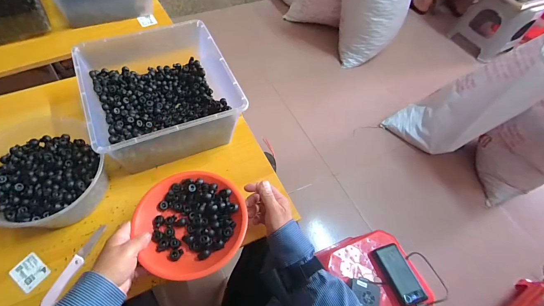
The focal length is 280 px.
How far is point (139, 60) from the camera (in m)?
0.584
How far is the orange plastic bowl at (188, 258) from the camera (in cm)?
48.6
